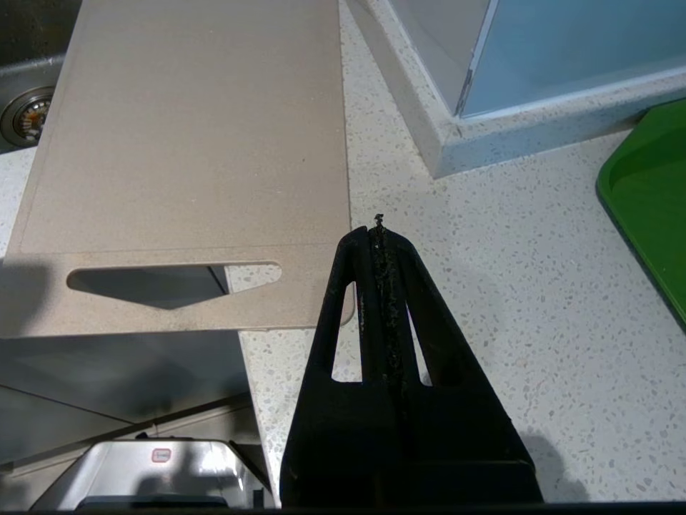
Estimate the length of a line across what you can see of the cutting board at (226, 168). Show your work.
Actual size ~ 26.2 cm
Edges: (32, 168), (346, 168)
Size in the image = 346 - 32 = 314 px
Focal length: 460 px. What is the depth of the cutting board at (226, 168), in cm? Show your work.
Depth = focal length * actual size / size in the image = 460 * 26.2 / 314 = 38.4 cm
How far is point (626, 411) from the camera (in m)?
0.29
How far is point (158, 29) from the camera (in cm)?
44.5
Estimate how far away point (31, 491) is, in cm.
108.2
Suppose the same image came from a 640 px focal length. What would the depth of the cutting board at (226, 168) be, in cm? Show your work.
Depth = focal length * actual size / size in the image = 640 * 26.2 / 314 = 53.4 cm
